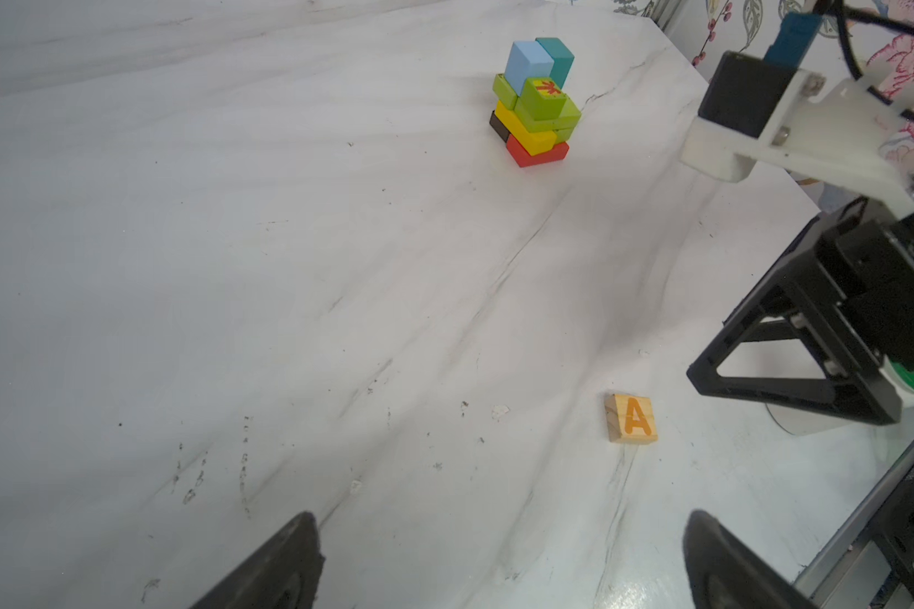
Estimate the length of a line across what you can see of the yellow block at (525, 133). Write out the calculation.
Actual size ≈ 6.0 cm
Edges: (498, 118), (551, 148)
Apparent size = √((551 − 498)² + (148 − 118)²) = 61 px
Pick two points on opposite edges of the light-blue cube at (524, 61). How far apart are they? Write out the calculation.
Actual size ≈ 3.4 cm
Edges: (512, 43), (534, 76)
Apparent size = √((534 − 512)² + (76 − 43)²) = 40 px
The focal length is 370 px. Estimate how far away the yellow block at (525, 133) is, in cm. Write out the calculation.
Depth = focal length × actual size / apparent size = 370 × 6.0 / 61 = 36.4 cm
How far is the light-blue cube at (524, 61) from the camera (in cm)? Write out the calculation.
Depth = focal length × actual size / apparent size = 370 × 3.4 / 40 = 31.4 cm
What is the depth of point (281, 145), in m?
0.294
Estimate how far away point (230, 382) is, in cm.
20.8
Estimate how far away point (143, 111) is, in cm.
27.0
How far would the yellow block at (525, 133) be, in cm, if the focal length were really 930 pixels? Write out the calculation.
Depth = focal length × actual size / apparent size = 930 × 6.0 / 61 = 91.5 cm
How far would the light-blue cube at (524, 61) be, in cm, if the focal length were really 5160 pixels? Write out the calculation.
Depth = focal length × actual size / apparent size = 5160 × 3.4 / 40 = 438.6 cm
